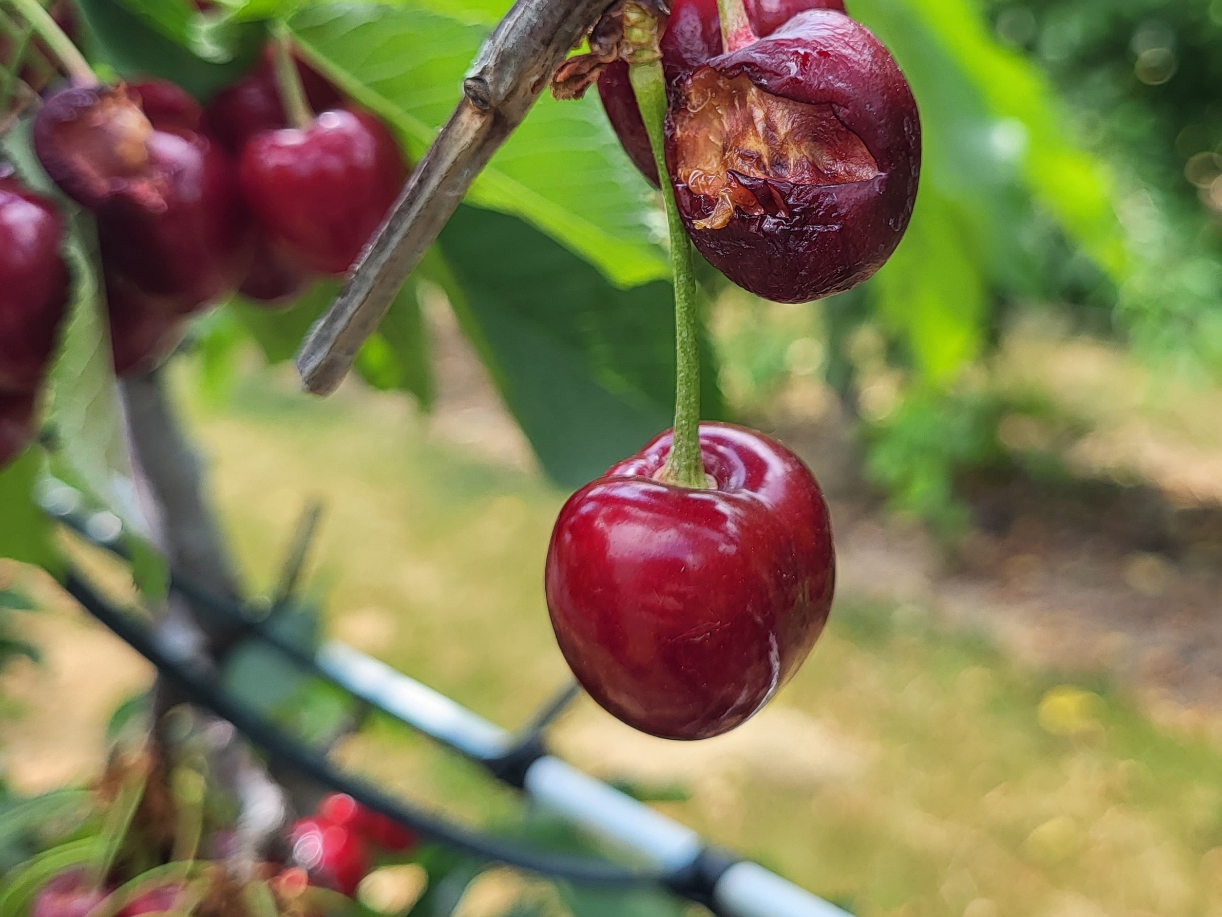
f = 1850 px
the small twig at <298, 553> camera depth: 32.5 centimeters
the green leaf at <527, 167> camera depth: 20.3 centimeters
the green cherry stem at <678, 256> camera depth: 14.2 centimeters
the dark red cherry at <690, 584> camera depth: 15.2 centimeters
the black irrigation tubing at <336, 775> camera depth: 29.2 centimeters
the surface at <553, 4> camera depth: 13.4 centimeters
